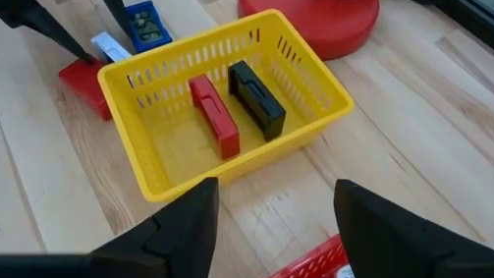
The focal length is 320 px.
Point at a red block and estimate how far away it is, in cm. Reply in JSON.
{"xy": [206, 100], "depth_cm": 24.7}
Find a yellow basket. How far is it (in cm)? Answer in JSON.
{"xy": [170, 143], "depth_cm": 26.5}
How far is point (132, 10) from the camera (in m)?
0.32
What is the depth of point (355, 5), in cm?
32.0
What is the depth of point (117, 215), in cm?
23.7
